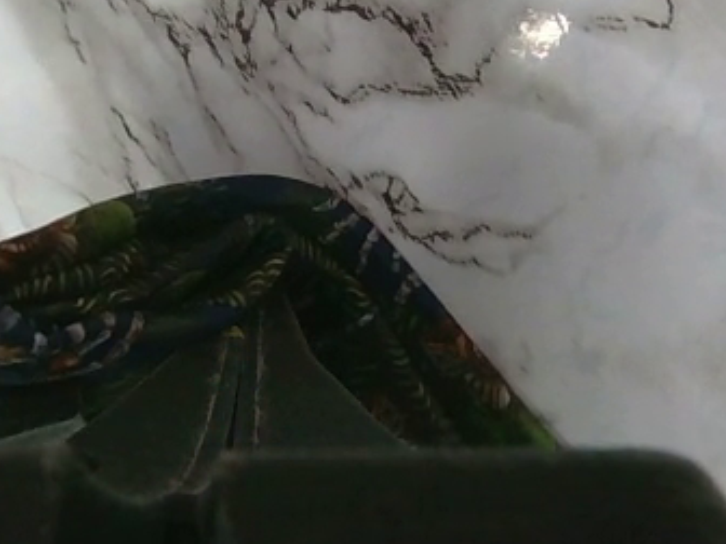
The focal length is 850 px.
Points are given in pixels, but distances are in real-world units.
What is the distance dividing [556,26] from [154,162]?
79 mm

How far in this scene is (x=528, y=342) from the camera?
136 mm

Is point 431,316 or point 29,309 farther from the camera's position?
point 431,316

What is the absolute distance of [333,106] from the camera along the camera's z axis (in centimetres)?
13.4

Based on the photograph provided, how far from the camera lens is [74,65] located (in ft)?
0.510

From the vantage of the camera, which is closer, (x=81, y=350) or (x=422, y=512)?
(x=422, y=512)

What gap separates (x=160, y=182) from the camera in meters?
0.157

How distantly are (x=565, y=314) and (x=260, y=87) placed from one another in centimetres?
6.0

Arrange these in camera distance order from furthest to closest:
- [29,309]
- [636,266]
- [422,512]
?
1. [636,266]
2. [29,309]
3. [422,512]

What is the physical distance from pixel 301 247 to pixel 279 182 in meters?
0.012

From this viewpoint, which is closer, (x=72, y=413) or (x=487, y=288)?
(x=72, y=413)

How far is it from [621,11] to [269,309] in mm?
65

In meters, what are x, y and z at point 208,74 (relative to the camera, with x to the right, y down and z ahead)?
(-0.027, -0.034, 0.142)

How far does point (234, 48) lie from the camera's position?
0.137 meters

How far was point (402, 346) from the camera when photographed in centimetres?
14.6

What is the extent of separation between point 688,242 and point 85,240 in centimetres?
8.0

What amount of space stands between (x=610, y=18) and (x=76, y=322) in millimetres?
78

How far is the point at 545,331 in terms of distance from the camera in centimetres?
13.4

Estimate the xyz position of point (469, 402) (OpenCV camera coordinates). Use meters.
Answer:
(0.017, 0.021, 0.145)

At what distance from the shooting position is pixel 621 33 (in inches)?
4.32

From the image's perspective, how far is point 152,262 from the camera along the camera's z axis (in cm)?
11.5

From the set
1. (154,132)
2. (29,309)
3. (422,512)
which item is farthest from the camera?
(154,132)

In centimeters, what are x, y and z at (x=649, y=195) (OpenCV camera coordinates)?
(3.8, -1.1, 11.7)
